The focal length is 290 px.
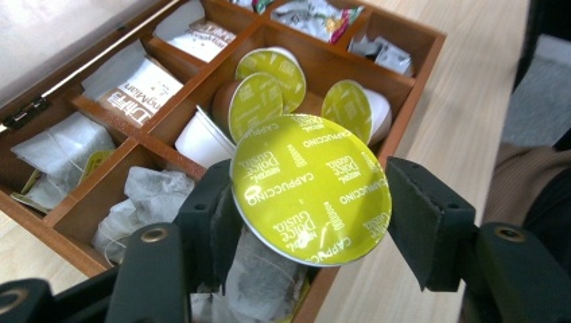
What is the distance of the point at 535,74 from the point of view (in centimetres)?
127.7

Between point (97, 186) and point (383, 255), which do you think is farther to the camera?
point (383, 255)

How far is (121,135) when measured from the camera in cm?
16.7

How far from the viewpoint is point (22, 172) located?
0.558 feet

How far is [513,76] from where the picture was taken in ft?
0.932

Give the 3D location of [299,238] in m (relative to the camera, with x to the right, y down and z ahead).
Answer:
(0.004, 0.021, 0.079)

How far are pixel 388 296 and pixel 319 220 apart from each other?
0.132m

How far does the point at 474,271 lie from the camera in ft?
0.214

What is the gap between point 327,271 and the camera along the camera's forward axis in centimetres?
13.1

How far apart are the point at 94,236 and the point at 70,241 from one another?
0.93 inches

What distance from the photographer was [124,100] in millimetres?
190

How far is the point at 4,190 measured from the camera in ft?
0.483

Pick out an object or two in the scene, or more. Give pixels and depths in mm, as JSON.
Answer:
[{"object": "box wall", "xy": [419, 46], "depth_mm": 235}, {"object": "yellow-green cappuccino capsule", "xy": [310, 189], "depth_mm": 87}]

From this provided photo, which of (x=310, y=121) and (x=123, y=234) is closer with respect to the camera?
(x=310, y=121)

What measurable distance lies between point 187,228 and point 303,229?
3.0cm

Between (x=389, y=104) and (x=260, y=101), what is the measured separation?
95 millimetres

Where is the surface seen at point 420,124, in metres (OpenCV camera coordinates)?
(0.114, -0.032, 0.246)

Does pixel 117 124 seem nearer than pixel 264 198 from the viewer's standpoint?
No
